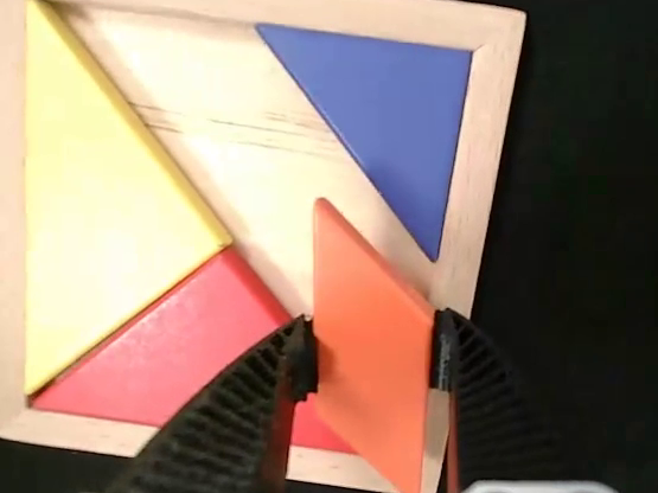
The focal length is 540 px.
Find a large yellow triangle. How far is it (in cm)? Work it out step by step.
Position in the image: (106, 210)
Edge pixels: (26, 196), (198, 196)
Span in the image = 198 - 26 = 172 px
Actual span: about 4.1 cm
Depth = focal length * actual span / span in the image = 540 * 4.1 / 172 = 12.9 cm
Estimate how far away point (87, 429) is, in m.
0.142
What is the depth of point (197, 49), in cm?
12.6
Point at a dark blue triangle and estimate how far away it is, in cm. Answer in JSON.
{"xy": [381, 116], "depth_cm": 12.2}
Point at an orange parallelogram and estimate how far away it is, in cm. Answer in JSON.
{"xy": [370, 388], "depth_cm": 11.8}
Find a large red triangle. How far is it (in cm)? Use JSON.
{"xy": [167, 352], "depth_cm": 13.6}
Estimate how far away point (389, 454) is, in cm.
12.1
